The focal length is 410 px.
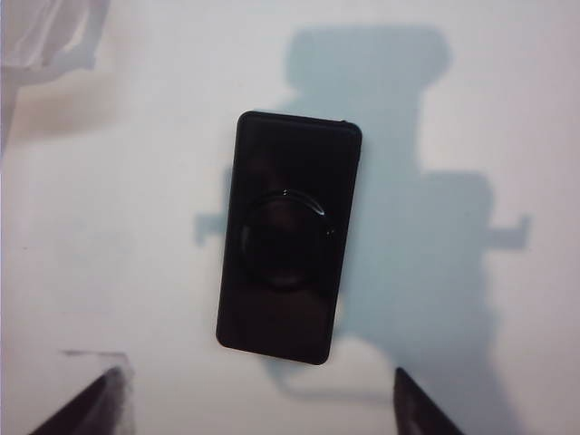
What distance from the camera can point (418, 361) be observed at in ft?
0.824

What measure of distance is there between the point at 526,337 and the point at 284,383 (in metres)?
0.148

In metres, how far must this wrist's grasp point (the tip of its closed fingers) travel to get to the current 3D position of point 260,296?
0.146

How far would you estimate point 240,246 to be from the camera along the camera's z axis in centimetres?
23.6

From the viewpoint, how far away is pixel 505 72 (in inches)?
8.60

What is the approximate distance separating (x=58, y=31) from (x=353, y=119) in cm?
18.7

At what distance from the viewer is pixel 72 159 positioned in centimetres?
26.4

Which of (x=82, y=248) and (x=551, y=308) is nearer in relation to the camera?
(x=551, y=308)

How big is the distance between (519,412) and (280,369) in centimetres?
14.6

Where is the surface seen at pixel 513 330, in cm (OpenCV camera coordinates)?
(12.6, 6.6, 24.0)

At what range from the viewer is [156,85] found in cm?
24.8

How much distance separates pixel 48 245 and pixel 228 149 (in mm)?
140

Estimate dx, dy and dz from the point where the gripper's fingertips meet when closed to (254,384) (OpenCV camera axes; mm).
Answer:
(-18, 73, 174)

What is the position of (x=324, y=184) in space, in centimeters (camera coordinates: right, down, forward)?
(1.6, -1.7, 22.5)

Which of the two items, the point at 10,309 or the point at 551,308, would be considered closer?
the point at 551,308

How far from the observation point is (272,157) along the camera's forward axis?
227 millimetres

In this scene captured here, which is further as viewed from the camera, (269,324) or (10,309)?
(10,309)

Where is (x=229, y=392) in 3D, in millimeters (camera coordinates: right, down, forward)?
(-43, 117, 273)

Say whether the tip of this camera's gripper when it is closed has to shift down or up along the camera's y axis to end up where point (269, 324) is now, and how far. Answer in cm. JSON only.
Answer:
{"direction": "down", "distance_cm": 2.7}

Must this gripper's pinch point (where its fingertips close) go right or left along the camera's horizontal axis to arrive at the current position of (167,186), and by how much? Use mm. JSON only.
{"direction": "left", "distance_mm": 71}

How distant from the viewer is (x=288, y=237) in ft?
0.755

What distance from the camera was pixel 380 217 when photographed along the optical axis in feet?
0.791

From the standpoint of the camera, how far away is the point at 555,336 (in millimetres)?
237

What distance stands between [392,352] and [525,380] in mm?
77

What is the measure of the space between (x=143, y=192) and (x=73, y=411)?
0.194 metres
